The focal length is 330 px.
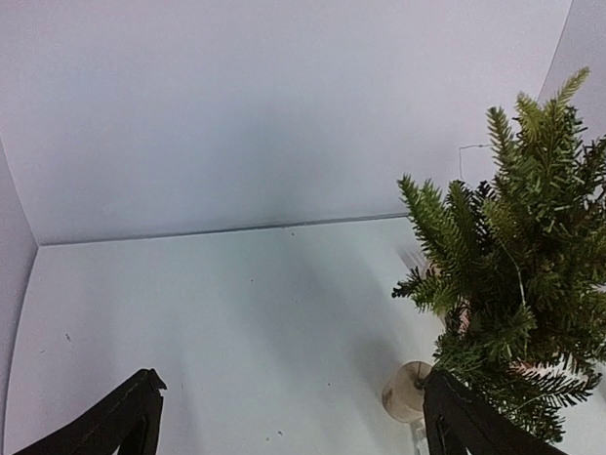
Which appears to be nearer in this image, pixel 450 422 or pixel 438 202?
pixel 450 422

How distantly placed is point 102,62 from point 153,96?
9.1 centimetres

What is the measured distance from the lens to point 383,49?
0.487 meters

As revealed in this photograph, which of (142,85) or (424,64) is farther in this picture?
(424,64)

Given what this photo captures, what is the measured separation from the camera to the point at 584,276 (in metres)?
0.156

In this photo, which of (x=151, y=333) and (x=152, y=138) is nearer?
(x=151, y=333)

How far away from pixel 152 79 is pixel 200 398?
428 millimetres

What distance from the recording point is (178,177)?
1.695ft

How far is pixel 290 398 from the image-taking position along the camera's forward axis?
15.18 inches

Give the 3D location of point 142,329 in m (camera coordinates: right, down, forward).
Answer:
(-0.224, 0.144, 0.415)

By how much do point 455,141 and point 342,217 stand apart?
31.6 cm

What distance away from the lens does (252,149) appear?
1.753 ft

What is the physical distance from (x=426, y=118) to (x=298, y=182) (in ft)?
0.962

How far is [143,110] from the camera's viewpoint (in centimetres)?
42.3

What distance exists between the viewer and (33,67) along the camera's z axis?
0.310 meters

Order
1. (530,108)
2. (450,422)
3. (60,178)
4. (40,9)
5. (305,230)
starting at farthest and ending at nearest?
(305,230), (60,178), (40,9), (530,108), (450,422)

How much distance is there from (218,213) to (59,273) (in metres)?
0.308

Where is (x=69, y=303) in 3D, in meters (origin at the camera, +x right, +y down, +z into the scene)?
(-0.353, 0.117, 0.410)

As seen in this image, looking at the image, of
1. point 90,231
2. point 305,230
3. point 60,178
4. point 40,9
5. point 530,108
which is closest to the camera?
point 530,108

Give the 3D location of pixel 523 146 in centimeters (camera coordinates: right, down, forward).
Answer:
(14.3, -5.1, 17.9)

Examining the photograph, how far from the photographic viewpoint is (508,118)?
2.304 ft

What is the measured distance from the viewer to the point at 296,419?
0.364 metres

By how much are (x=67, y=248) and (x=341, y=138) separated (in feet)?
1.739
